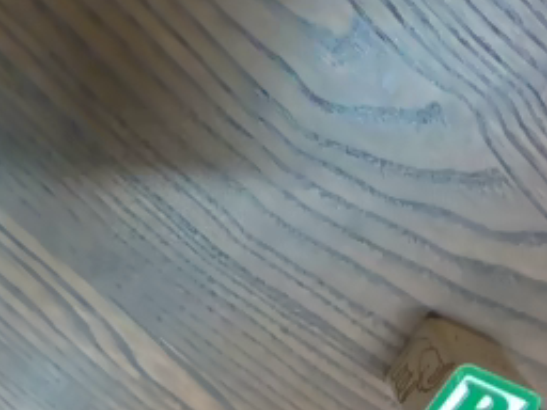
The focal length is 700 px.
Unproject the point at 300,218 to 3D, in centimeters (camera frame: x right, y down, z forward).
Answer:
(0.8, 0.5, 23.6)

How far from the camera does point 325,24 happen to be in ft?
0.708

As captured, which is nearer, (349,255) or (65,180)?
(65,180)

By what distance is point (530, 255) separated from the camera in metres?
0.252

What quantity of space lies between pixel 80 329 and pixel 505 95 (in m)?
0.157

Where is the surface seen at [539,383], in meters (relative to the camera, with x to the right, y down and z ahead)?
(0.091, 0.063, 0.270)

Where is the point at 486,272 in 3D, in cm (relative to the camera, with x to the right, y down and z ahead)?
(6.8, 2.3, 25.2)

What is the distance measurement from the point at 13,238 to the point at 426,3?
14.8 centimetres

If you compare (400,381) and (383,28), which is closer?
(383,28)

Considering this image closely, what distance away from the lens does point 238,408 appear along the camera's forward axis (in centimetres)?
26.0

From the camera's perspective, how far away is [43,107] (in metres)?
0.211

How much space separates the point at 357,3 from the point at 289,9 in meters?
0.020

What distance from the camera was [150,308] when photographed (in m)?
0.240

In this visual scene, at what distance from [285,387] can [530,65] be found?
132 mm

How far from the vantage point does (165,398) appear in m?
0.254

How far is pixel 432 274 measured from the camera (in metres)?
0.250

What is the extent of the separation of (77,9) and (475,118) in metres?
0.126

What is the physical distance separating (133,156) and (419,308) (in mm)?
111

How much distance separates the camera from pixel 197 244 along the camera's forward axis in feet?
0.769

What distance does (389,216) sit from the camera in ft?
0.788

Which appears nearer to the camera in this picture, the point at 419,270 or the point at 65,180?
the point at 65,180
